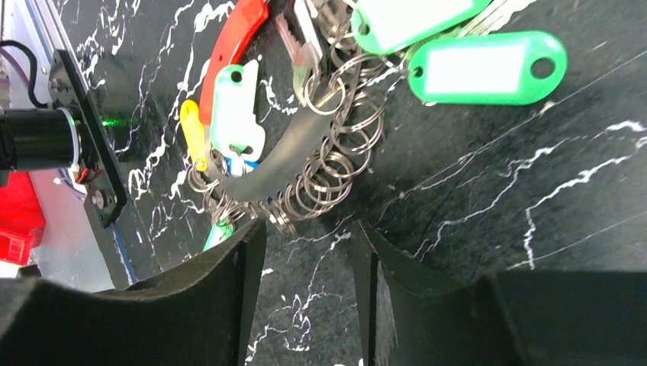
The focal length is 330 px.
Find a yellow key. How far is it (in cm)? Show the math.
Pixel: (189, 110)
Edge pixels: (185, 101), (204, 171)
Apparent span = sqrt((204 - 185)^2 + (171 - 101)^2) = 73 px
Physical span ≈ 4.9 cm
Distance = focal length * physical span / apparent span = 330 * 4.9 / 73 = 22.2 cm
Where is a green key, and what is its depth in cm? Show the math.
Pixel: (495, 69)
Edge pixels: (487, 35), (487, 104)
Apparent span = 104 - 35 = 69 px
Physical span ≈ 2.2 cm
Distance = focal length * physical span / apparent span = 330 * 2.2 / 69 = 10.5 cm
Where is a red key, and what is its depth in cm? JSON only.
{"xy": [234, 37], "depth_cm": 17.2}
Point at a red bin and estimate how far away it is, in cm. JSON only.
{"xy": [20, 213], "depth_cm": 51.7}
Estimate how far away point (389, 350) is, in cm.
6.8
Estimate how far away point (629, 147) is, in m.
0.093
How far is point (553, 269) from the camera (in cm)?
10.9
